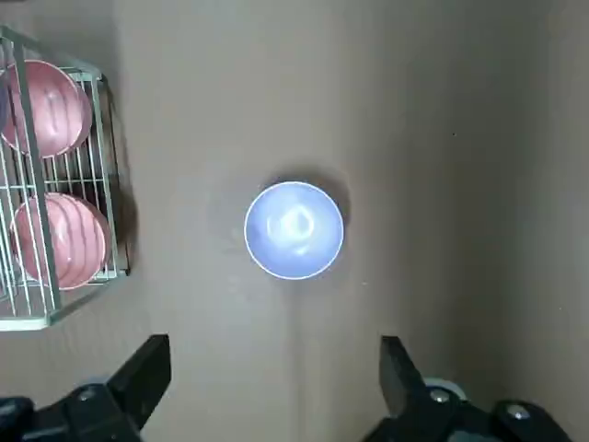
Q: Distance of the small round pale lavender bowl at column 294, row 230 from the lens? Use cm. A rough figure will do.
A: 51 centimetres.
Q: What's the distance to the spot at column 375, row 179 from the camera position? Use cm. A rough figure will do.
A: 51 centimetres.
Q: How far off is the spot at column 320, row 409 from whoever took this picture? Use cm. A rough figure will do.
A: 57 centimetres.
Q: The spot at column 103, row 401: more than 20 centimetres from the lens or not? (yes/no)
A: No.
